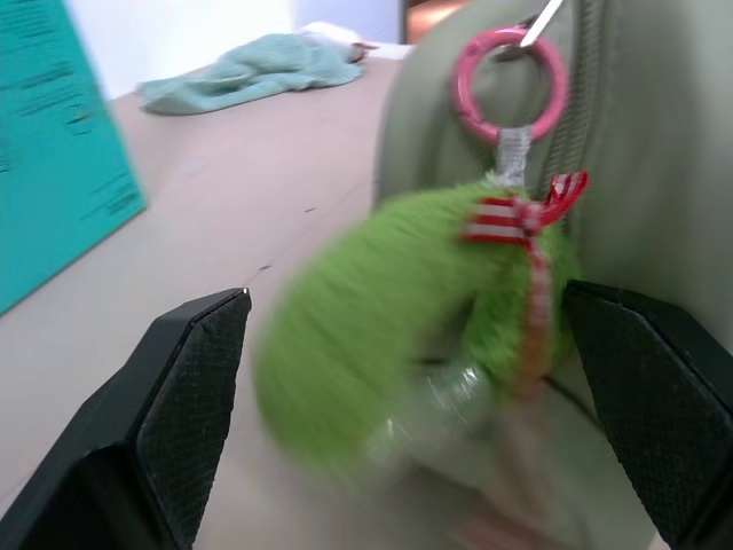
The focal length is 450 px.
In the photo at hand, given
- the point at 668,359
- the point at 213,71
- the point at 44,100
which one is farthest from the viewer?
the point at 213,71

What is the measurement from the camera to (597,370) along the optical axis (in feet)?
0.288

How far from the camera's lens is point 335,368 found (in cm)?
8.1

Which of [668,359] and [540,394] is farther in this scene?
[540,394]

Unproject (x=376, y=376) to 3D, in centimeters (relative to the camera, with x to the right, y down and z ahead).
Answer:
(0.2, 1.9, 8.2)

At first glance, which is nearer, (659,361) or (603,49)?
(659,361)

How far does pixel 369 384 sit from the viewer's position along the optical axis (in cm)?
8.3

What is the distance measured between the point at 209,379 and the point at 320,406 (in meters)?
0.020

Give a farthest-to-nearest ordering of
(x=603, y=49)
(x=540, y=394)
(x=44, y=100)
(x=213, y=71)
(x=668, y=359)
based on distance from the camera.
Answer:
(x=213, y=71), (x=44, y=100), (x=540, y=394), (x=603, y=49), (x=668, y=359)

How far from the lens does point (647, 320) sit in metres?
0.073

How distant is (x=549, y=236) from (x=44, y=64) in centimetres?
29.3

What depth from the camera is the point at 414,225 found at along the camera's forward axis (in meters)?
0.085

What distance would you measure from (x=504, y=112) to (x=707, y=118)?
0.037 m

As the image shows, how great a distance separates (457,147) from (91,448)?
0.089 meters

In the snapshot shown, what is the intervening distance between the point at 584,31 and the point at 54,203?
0.292 m

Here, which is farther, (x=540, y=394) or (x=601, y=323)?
(x=540, y=394)

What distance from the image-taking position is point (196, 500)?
70 mm

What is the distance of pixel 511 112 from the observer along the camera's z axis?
0.099 m

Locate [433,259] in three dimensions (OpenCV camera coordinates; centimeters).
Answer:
(1.2, -0.3, 8.3)

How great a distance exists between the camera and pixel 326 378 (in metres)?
0.081

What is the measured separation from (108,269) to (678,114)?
30.1 centimetres

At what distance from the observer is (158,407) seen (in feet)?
0.200

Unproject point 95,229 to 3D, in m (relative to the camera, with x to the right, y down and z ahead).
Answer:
(-0.179, -0.029, 0.296)
